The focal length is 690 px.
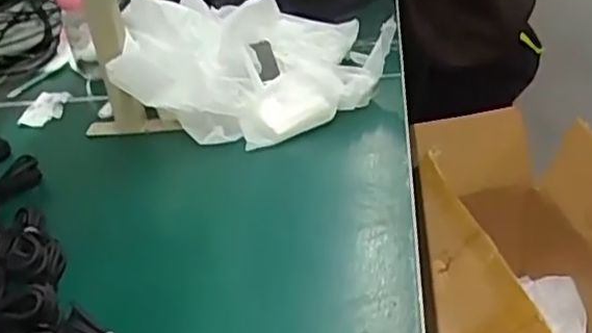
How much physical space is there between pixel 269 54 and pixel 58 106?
0.940ft

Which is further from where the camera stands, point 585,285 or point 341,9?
point 341,9

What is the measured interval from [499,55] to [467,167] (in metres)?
0.295

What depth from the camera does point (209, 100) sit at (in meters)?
0.757

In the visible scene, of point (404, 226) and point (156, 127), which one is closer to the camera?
point (404, 226)

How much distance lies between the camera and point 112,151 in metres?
0.792

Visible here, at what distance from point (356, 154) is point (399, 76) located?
0.512 feet

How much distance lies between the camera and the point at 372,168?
0.703m

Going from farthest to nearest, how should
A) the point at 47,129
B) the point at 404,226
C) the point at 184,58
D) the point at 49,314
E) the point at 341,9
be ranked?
the point at 341,9, the point at 47,129, the point at 184,58, the point at 404,226, the point at 49,314

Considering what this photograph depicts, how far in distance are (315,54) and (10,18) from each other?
2.365 ft

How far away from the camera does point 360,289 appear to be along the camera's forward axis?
55.9cm

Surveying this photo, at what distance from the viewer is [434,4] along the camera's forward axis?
1.072m

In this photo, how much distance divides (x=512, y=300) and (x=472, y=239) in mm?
101

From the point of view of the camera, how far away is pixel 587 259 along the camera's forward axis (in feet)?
2.899

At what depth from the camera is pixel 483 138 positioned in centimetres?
102.5

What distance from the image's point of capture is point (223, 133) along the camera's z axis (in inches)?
30.21

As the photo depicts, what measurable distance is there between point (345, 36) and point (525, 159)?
38.4cm

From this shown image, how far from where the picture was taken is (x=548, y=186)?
3.076ft

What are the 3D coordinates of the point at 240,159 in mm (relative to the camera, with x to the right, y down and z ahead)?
(-59, -7, 731)

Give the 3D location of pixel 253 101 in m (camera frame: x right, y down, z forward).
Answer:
(-0.048, -0.073, 0.763)

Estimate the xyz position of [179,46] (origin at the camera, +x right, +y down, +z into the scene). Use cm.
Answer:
(-13.4, -13.8, 78.2)

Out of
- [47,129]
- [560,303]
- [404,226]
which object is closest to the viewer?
[404,226]

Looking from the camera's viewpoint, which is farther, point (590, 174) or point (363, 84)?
point (590, 174)
